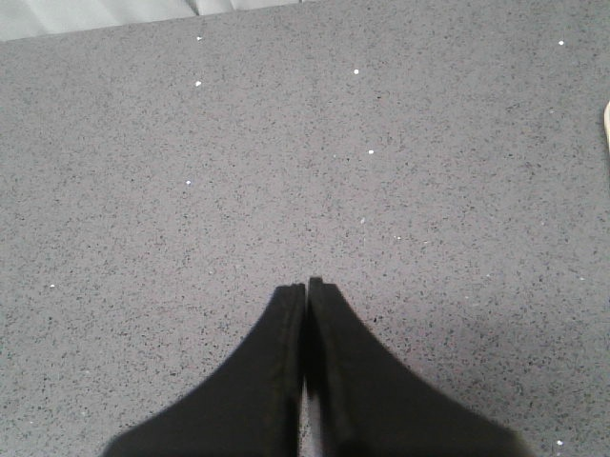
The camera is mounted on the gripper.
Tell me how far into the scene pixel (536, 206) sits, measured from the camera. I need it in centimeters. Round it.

about 39 cm

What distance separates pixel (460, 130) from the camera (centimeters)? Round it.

about 44 cm

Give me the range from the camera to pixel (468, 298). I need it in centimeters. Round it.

about 36 cm

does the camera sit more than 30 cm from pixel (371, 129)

yes

